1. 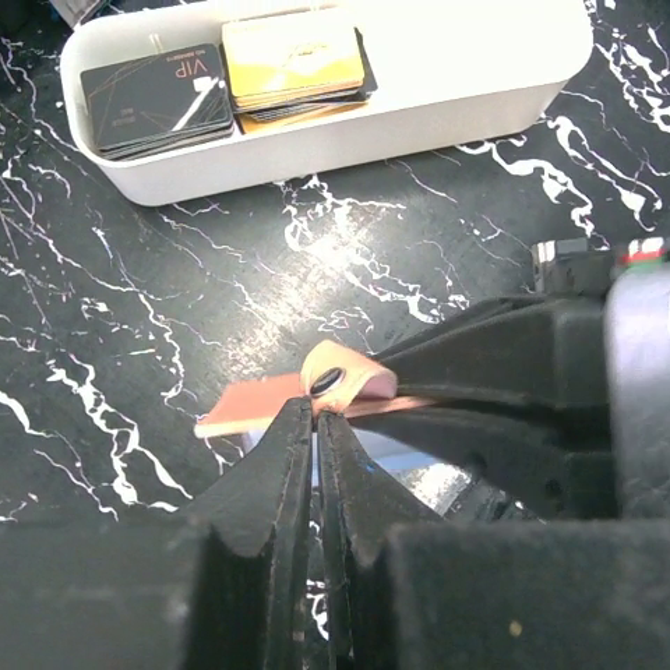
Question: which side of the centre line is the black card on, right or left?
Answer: left

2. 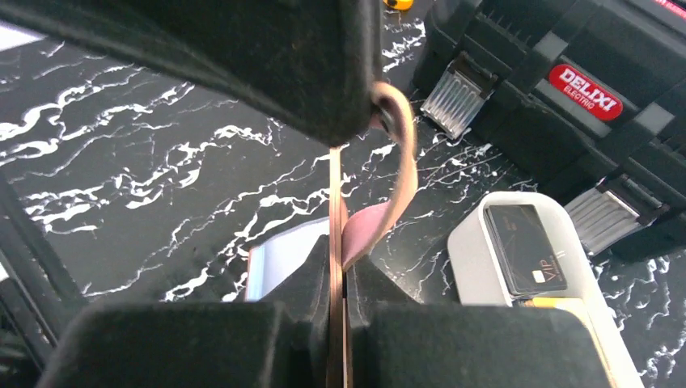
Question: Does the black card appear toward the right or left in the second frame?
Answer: right

